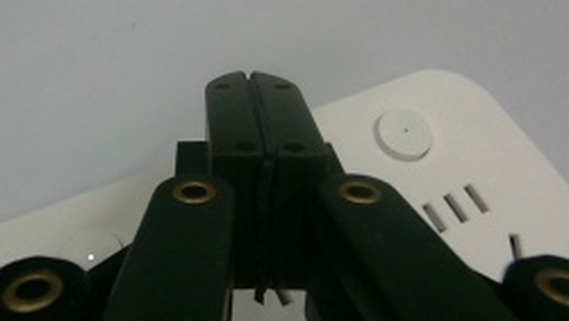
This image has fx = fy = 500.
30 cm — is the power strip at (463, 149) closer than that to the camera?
Yes
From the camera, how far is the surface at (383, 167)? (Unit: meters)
Around 0.133 m
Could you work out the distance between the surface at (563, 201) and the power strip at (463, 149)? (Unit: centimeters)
Around 2.7 cm
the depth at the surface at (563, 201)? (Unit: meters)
Around 0.136 m
